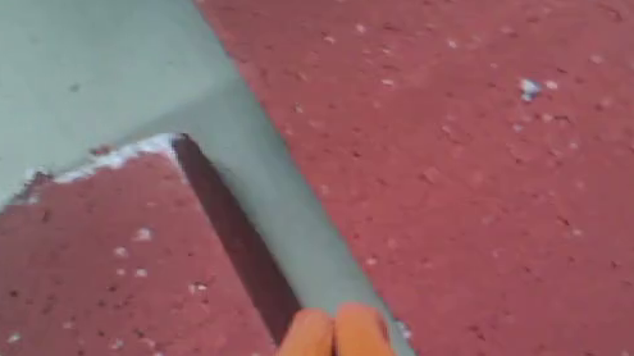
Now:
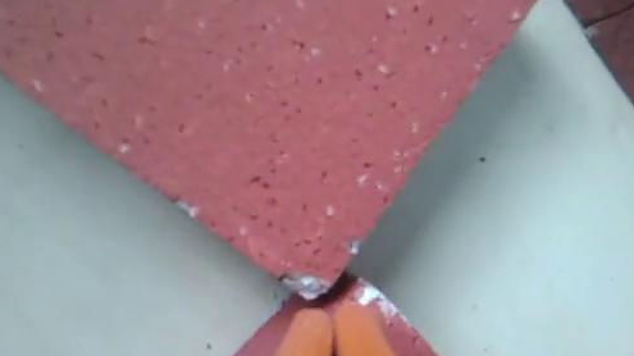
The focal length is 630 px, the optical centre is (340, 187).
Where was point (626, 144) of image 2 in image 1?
out of view
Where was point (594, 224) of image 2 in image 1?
out of view
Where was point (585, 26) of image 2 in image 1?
out of view
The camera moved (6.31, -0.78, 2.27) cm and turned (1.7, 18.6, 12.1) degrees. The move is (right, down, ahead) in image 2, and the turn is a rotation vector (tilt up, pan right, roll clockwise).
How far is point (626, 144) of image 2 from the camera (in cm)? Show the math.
In image 1: out of view, so can't triangulate
Estimated depth ≈ 22.7 cm
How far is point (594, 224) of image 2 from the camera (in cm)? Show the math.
In image 1: out of view, so can't triangulate
Estimated depth ≈ 22.4 cm
